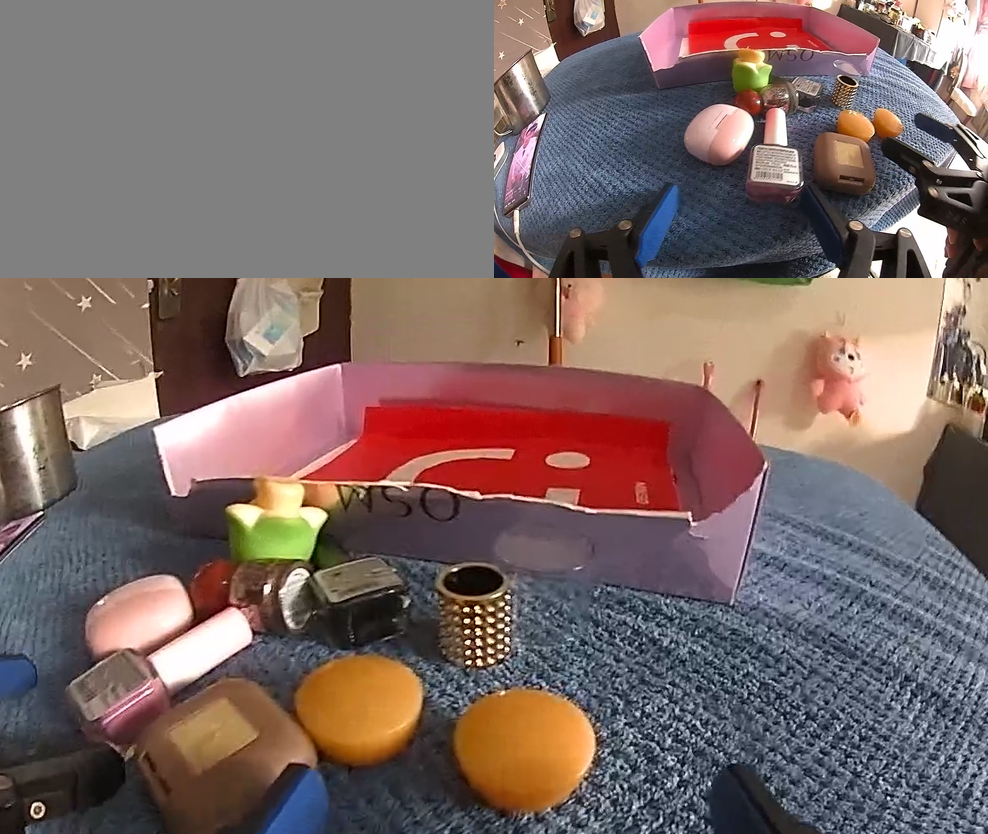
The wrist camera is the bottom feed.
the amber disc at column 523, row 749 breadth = 38 millimeters
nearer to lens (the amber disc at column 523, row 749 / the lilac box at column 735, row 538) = the amber disc
